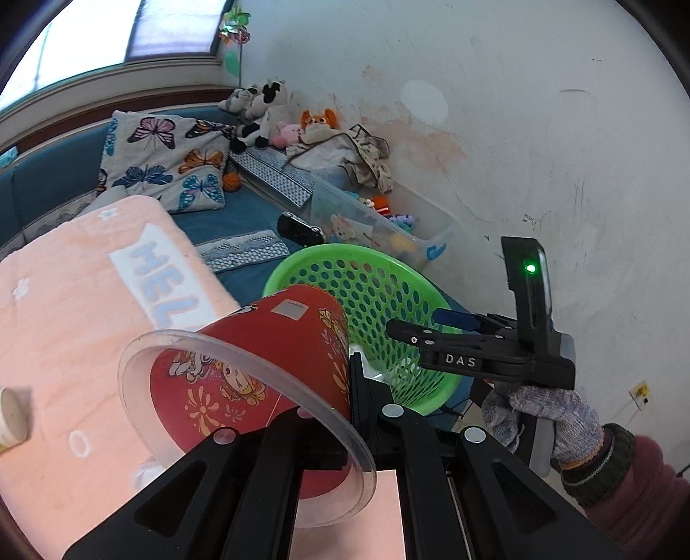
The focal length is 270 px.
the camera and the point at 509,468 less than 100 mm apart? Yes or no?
yes

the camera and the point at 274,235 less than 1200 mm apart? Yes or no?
yes

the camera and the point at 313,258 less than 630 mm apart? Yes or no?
yes

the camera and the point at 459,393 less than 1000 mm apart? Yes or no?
yes

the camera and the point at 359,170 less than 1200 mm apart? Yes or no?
yes

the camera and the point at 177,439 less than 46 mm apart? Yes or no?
no

